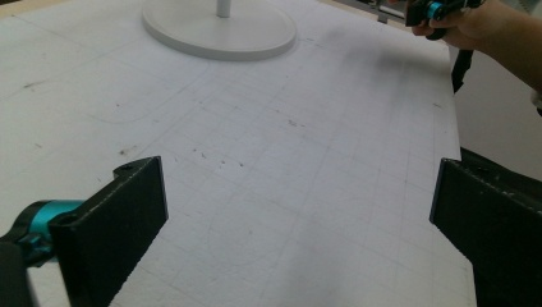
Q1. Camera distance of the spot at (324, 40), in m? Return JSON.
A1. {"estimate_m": 0.433}

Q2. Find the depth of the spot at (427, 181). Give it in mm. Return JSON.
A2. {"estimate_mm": 240}

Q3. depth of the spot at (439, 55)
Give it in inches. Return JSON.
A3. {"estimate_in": 19.0}

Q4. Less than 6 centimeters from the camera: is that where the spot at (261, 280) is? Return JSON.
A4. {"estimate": false}

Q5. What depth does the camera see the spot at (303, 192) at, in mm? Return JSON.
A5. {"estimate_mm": 205}

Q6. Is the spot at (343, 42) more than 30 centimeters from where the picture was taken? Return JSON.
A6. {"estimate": true}

